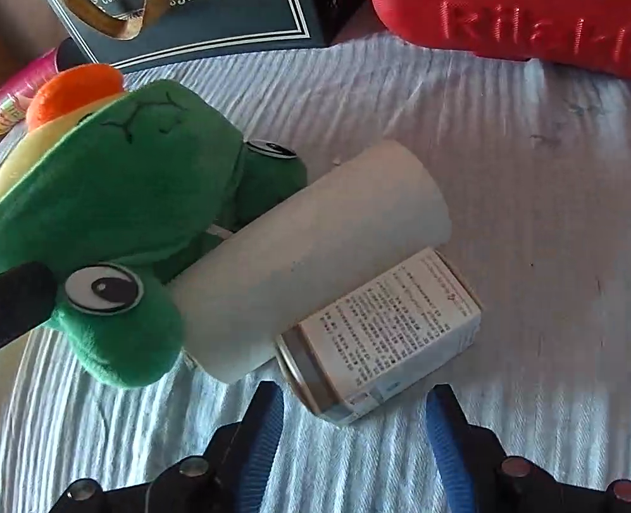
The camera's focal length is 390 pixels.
Prompt: Which is farther from the spot the photo was taken from, pixel <242, 502> or pixel <190, 176>?
Response: Pixel <190, 176>

Prompt: what depth is pixel <168, 252> at
Response: 12.1cm

Prompt: What's the distance to pixel <235, 332> from the camera position?
Response: 12.2cm

Prompt: Give the depth of pixel <616, 408> relative to the camera.
Response: 10.4cm

Prompt: What's the range from the camera to pixel <330, 316>?
Response: 12.1cm

Prompt: How far does the camera sit from pixel <272, 268>?
Response: 12.3cm

Prompt: how far away is pixel <616, 408> from pixel <272, 268>
Response: 13.6cm

